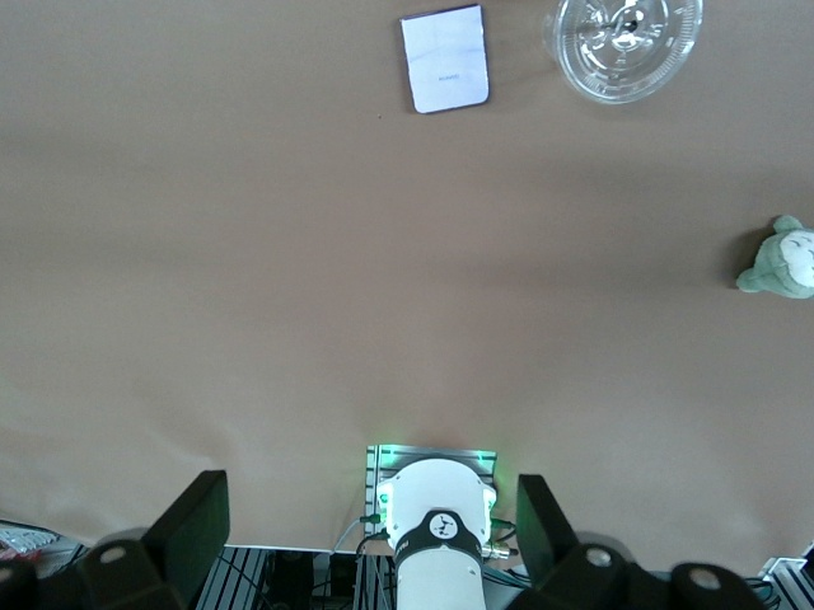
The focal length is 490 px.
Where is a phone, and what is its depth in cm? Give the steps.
Location: (444, 59)
Endpoints: (407, 65), (487, 54)
Size in pixels = √((487 − 407)² + (65 − 54)²) = 81 px
Physical size ≈ 7.7 cm
Depth = focal length × physical size / size in pixels = 490 × 7.7 / 81 = 46.6 cm
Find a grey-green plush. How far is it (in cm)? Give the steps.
Location: (780, 257)
Endpoints: (775, 221), (775, 294)
Size in pixels = 294 − 221 = 73 px
Physical size ≈ 8.2 cm
Depth = focal length × physical size / size in pixels = 490 × 8.2 / 73 = 55.0 cm
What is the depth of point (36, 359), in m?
0.663
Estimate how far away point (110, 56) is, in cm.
48.0
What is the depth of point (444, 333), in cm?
63.3
